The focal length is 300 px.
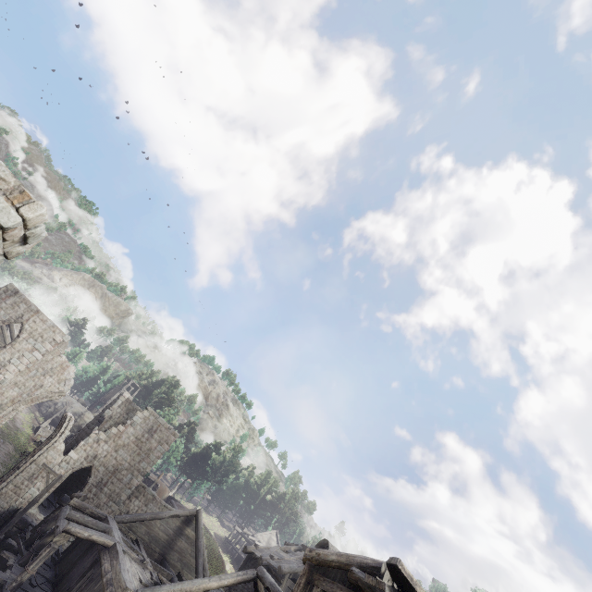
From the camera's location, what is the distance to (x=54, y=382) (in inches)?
938

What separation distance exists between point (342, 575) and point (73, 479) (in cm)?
3112

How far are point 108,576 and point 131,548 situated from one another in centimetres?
488

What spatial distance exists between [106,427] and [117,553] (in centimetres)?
1906

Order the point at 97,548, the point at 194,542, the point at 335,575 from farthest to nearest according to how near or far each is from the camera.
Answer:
the point at 194,542, the point at 97,548, the point at 335,575

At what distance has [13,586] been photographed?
41.6 ft

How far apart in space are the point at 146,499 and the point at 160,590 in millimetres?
18205

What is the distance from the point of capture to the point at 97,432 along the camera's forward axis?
24750 mm

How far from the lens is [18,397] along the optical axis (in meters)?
22.3

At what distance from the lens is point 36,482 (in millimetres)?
21875

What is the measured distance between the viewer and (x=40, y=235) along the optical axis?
667cm

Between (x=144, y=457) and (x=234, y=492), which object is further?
(x=234, y=492)

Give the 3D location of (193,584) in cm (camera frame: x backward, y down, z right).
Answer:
(-1245, 1211, -430)

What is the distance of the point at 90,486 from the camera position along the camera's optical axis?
23672 mm

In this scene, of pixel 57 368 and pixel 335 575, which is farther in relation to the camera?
pixel 57 368

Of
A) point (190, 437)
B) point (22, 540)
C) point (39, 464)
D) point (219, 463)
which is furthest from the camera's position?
point (190, 437)

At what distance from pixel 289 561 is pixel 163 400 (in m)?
53.1

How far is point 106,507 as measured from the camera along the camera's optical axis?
24.0 m

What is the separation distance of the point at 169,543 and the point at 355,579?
19437mm

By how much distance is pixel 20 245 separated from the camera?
6699 mm

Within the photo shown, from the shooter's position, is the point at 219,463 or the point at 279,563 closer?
the point at 279,563

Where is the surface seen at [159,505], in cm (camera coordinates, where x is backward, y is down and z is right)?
(-2720, 1925, -1254)

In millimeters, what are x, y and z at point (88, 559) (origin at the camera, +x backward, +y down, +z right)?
(-15062, 13392, -10567)
